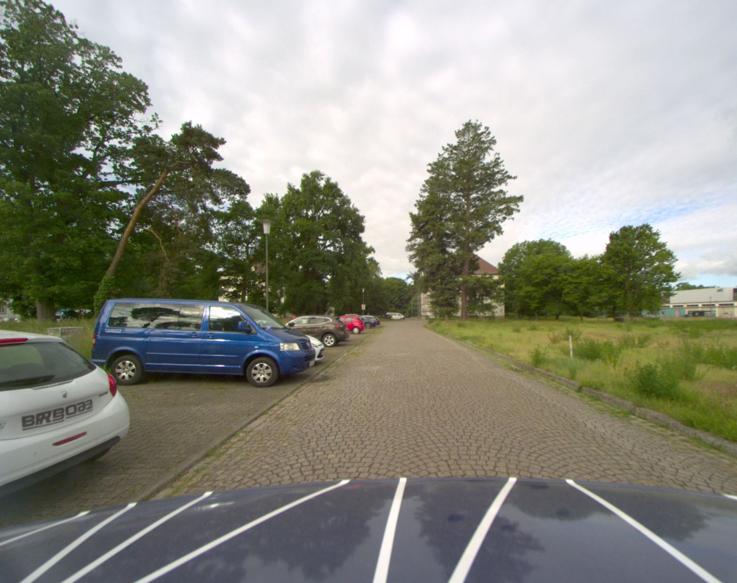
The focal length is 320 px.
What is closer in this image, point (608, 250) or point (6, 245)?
point (6, 245)

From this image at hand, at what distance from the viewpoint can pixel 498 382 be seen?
7586mm

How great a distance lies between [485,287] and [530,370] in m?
36.2

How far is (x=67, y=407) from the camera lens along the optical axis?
3.17m

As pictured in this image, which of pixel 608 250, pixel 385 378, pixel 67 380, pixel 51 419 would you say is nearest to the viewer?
pixel 51 419

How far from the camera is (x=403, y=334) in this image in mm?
24876

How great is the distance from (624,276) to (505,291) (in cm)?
3934

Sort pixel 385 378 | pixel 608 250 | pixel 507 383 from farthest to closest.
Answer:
pixel 608 250 → pixel 385 378 → pixel 507 383

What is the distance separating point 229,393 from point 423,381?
14.6 feet

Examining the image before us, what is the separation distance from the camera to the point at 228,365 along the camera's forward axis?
7.38 meters

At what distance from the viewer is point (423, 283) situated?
48.1 meters

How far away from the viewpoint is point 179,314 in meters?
7.63

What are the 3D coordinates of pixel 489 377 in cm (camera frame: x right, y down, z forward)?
(330, 230, 825)

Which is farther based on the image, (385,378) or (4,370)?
(385,378)

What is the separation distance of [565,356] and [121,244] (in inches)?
1410

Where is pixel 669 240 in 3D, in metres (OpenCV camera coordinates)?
(33.97, -5.73, 33.27)

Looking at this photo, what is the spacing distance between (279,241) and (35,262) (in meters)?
22.9

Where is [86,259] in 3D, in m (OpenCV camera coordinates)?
(-25.29, -2.77, 32.99)

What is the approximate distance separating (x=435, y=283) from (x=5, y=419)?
46.8 meters

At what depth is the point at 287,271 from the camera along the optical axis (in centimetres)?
4753

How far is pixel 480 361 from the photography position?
11.2 meters

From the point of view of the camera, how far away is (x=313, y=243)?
5553 cm

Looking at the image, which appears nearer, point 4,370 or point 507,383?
point 4,370
